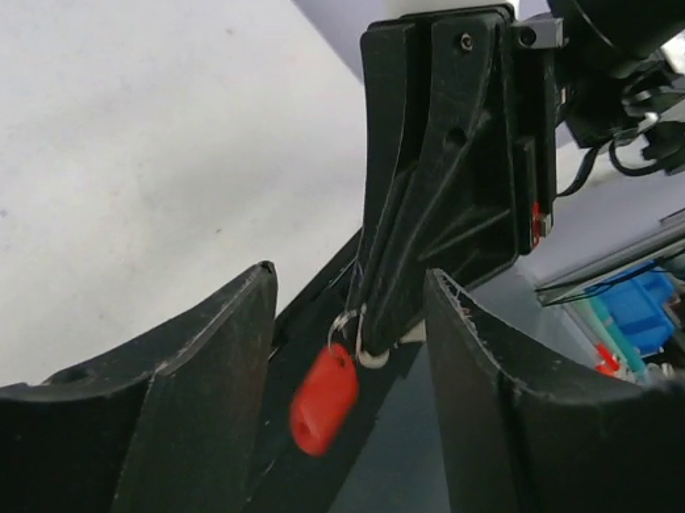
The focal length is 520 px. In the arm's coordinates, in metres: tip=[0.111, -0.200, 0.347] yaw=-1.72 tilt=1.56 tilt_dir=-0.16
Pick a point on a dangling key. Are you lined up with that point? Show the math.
Dangling key: at (325, 399)
Spot straight below the gripper: (48, 468)
Gap right in the image ≈ 0.021 m
Gap up in the image ≈ -0.021 m, ignoring height (the point only appears above the landing spot because of the viewpoint)
Image right, in the arm's axes = (cos(yaw), sin(yaw)) = (cos(-1.72), sin(-1.72)) = (-0.149, -0.989)
Image up, in the arm's axes = (-sin(yaw), cos(yaw)) = (0.989, -0.149)
Move = gap right * image right + gap up * image up = 0.021 * (-0.149, -0.989) + (-0.021) * (0.989, -0.149) = (-0.024, -0.018) m
Goal = tip + move = (0.111, -0.200) + (-0.024, -0.018) = (0.087, -0.218) m
Length of the move = sqrt((-0.024)^2 + (-0.018)^2) = 0.030 m
Lined up (within 0.02 m)? 0.030 >= 0.02, so no
